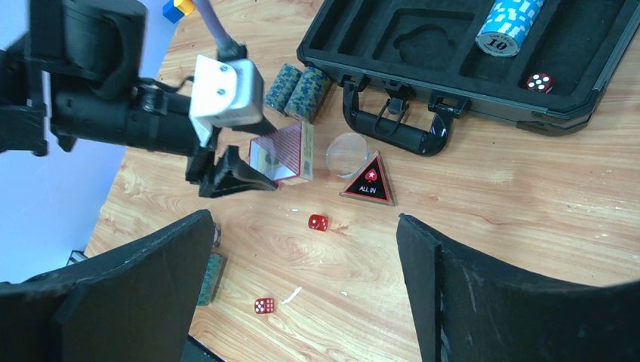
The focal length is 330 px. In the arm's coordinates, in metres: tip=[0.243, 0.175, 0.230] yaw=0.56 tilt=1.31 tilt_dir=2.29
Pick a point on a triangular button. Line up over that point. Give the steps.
Triangular button: pixel (367, 188)
Spot straight below the gripper: (425, 267)
Error right in the image ≈ -0.051 m
Error up in the image ≈ 0.091 m
Image right, in the arm's axes = (cos(yaw), sin(yaw)) = (cos(0.56), sin(0.56)) = (0.847, 0.531)
Image up, in the arm's axes = (-sin(yaw), cos(yaw)) = (-0.531, 0.847)
Move = error right · image right + error up · image up = -0.051 · (0.847, 0.531) + 0.091 · (-0.531, 0.847) = (-0.092, 0.050) m
Target = tip + move = (0.243, 0.175) + (-0.092, 0.050) = (0.151, 0.225) m
Length of the move = √((-0.092)² + 0.050²) = 0.105 m
Lined up before the move (within 0.02 m)? 0.105 ≥ 0.02, so no
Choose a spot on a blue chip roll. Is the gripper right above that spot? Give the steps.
Blue chip roll: pixel (285, 82)
Spot straight below the gripper: (425, 267)
Error right in the image ≈ -0.152 m
Error up in the image ≈ 0.260 m
Image right, in the arm's axes = (cos(yaw), sin(yaw)) = (cos(0.56), sin(0.56)) = (0.847, 0.531)
Image up, in the arm's axes = (-sin(yaw), cos(yaw)) = (-0.531, 0.847)
Move = error right · image right + error up · image up = -0.152 · (0.847, 0.531) + 0.260 · (-0.531, 0.847) = (-0.267, 0.140) m
Target = tip + move = (0.243, 0.175) + (-0.267, 0.140) = (-0.024, 0.315) m
Length of the move = √((-0.267)² + 0.140²) = 0.301 m
Lined up (within 0.02 m)? 0.301 ≥ 0.02, so no
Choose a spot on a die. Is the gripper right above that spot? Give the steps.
Die: pixel (540, 81)
Spot straight below the gripper: (425, 267)
Error right in the image ≈ 0.127 m
Error up in the image ≈ 0.139 m
Image right, in the arm's axes = (cos(yaw), sin(yaw)) = (cos(0.56), sin(0.56)) = (0.847, 0.531)
Image up, in the arm's axes = (-sin(yaw), cos(yaw)) = (-0.531, 0.847)
Move = error right · image right + error up · image up = 0.127 · (0.847, 0.531) + 0.139 · (-0.531, 0.847) = (0.034, 0.185) m
Target = tip + move = (0.243, 0.175) + (0.034, 0.185) = (0.277, 0.360) m
Length of the move = √(0.034² + 0.185²) = 0.188 m
Lined up (within 0.02 m)? 0.188 ≥ 0.02, so no
